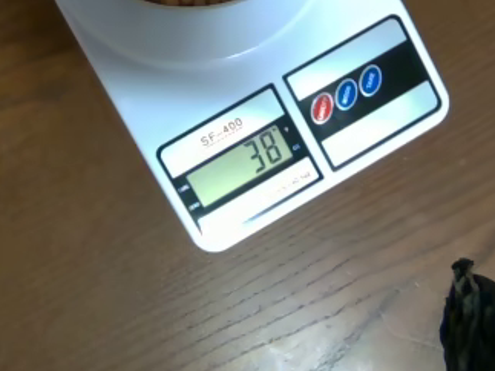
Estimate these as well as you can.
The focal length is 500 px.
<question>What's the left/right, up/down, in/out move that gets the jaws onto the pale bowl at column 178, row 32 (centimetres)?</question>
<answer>Left: 1.5cm, up: 1.3cm, forward: 14.2cm</answer>
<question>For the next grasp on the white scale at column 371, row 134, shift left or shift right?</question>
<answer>Right</answer>
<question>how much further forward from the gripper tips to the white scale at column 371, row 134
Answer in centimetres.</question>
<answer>Approximately 15.8cm</answer>
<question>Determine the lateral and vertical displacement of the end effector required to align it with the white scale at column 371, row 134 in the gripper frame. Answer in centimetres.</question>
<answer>Right: 8.2cm, down: 4.4cm</answer>
